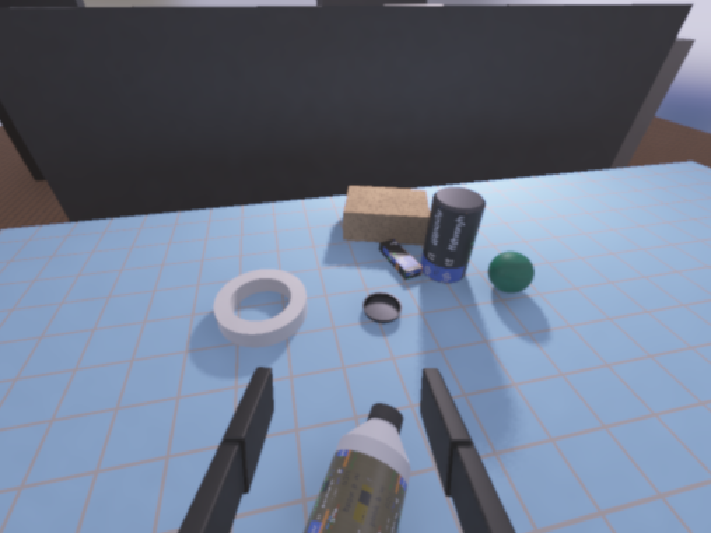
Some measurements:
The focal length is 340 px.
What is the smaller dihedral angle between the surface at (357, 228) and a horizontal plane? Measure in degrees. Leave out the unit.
90

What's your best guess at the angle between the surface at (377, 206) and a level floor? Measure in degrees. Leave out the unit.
1

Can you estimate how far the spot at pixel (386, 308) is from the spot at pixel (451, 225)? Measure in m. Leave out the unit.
0.133

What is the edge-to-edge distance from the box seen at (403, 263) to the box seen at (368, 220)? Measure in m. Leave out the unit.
0.007

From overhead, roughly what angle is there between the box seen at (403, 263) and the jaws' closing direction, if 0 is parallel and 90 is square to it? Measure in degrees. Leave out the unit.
65

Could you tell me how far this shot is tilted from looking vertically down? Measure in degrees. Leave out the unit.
50

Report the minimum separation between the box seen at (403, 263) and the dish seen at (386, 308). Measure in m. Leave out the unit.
0.046

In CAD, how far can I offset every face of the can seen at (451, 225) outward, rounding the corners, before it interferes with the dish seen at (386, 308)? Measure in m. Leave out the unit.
0.070

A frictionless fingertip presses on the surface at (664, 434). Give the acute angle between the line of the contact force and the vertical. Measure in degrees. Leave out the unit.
0

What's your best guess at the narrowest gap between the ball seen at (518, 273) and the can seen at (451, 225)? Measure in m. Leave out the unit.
0.026

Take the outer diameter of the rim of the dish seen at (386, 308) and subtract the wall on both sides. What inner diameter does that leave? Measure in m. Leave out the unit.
0.047

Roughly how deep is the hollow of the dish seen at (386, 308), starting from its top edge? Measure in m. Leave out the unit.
0.008

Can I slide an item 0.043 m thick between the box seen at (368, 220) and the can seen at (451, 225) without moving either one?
no

